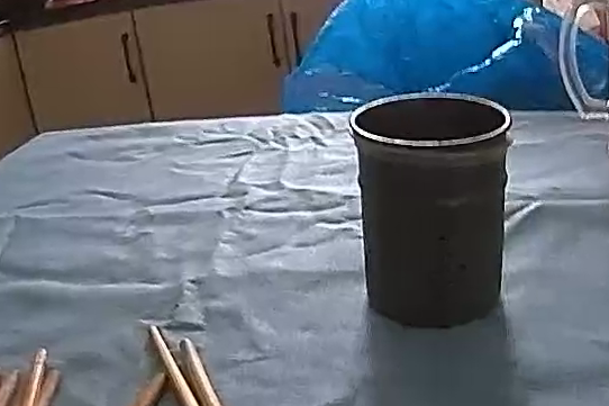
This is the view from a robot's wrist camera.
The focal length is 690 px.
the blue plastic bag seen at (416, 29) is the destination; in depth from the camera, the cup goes farther
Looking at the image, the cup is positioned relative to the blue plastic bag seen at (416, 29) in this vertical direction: down.
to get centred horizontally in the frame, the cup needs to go left.
